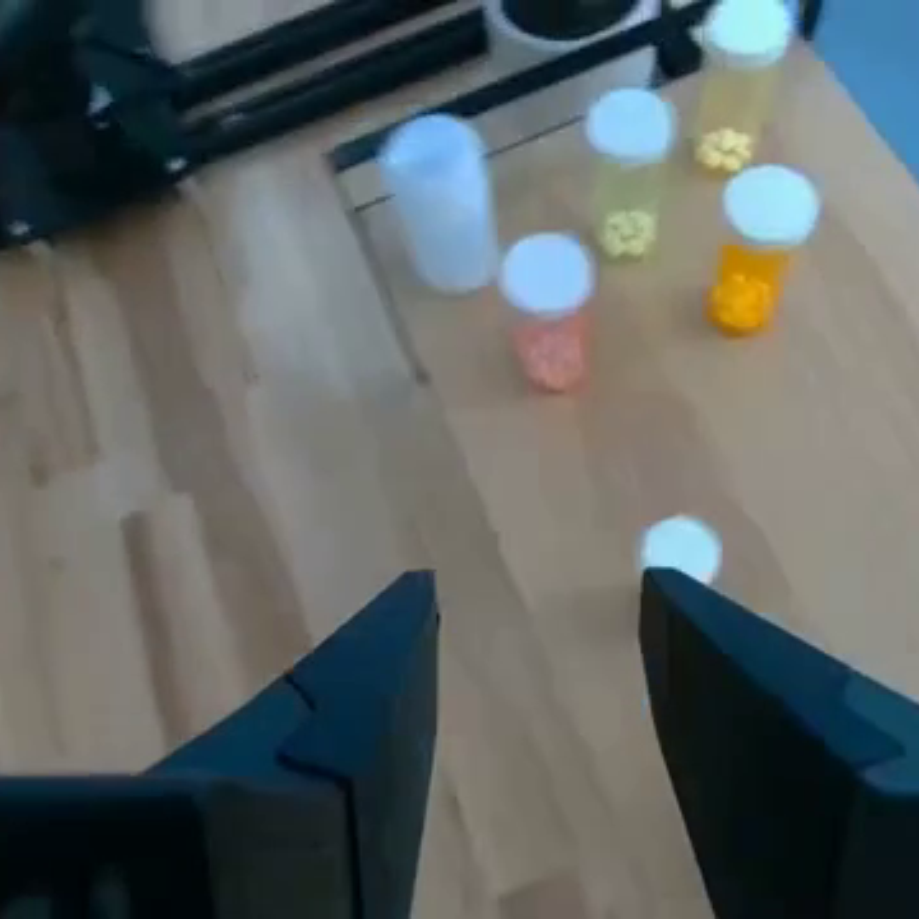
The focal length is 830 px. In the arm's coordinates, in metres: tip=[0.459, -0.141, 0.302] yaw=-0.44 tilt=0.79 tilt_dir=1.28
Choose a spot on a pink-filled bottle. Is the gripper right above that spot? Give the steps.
Pink-filled bottle: at (545, 282)
Where the gripper would land: (584, 729)
Error right in the picture ≈ -0.003 m
Error up in the picture ≈ 0.118 m
Picture right, in the arm's axes = (cos(yaw), sin(yaw)) = (cos(-0.44), sin(-0.44)) = (0.905, -0.426)
Picture up, in the arm's axes = (-sin(yaw), cos(yaw)) = (0.426, 0.905)
Move = error right × picture right + error up × picture up = -0.003 × (0.905, -0.426) + 0.118 × (0.426, 0.905) = (0.048, 0.108) m
Goal = tip + move = (0.459, -0.141) + (0.048, 0.108) = (0.507, -0.033) m
Length of the move = √(0.048² + 0.108²) = 0.118 m
Lined up (within 0.02 m)? 0.118 ≥ 0.02, so no
